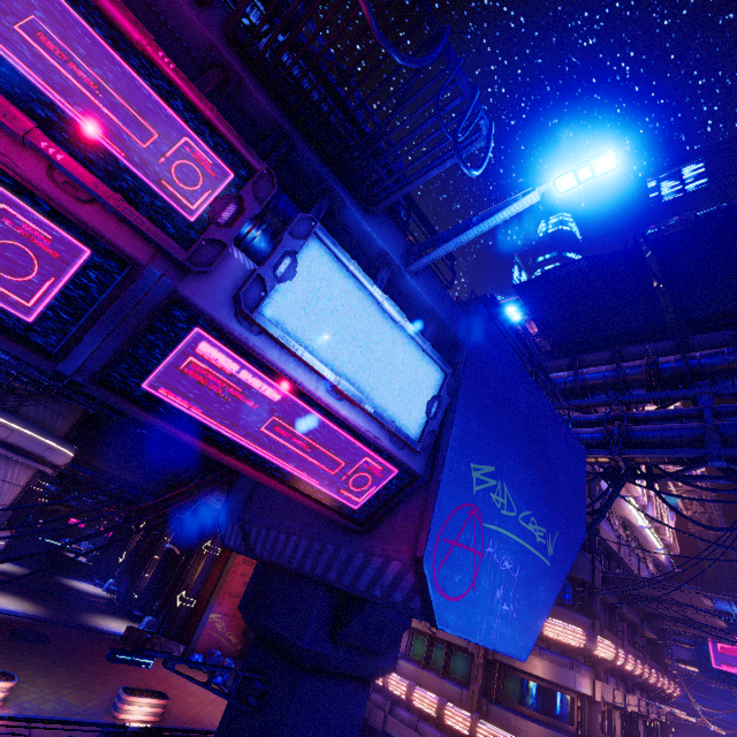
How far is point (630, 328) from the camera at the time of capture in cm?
1423

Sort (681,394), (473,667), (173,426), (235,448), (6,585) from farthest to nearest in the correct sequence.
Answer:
(6,585), (473,667), (681,394), (235,448), (173,426)

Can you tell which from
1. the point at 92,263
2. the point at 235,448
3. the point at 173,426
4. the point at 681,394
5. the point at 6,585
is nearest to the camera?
the point at 92,263

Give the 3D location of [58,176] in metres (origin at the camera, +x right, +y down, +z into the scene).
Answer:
(-2.79, -1.72, 3.31)

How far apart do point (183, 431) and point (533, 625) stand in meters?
7.84

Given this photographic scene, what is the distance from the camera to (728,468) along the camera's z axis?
11453 millimetres

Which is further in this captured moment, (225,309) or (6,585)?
(6,585)

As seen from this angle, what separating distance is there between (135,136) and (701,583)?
84182mm

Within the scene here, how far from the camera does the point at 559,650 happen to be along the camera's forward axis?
57.3 ft

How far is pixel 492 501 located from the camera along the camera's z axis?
23.7ft

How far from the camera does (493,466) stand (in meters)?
7.47

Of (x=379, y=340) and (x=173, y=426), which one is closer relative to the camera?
(x=173, y=426)

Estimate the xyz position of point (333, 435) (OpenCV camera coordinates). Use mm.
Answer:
(-519, 995, 5441)

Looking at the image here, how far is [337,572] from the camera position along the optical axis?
7070mm

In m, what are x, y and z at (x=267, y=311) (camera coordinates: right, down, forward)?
(-1.18, -0.67, 4.31)

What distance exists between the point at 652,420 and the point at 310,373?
1414cm

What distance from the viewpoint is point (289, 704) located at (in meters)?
7.00

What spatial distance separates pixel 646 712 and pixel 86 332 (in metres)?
32.2

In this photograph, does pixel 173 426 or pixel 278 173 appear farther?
pixel 278 173

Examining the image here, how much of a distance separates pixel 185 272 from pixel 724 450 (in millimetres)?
14523

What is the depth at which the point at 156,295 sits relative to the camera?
3.84 m

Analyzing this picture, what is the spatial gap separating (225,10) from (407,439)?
245 inches

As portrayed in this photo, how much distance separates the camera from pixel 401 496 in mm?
6359
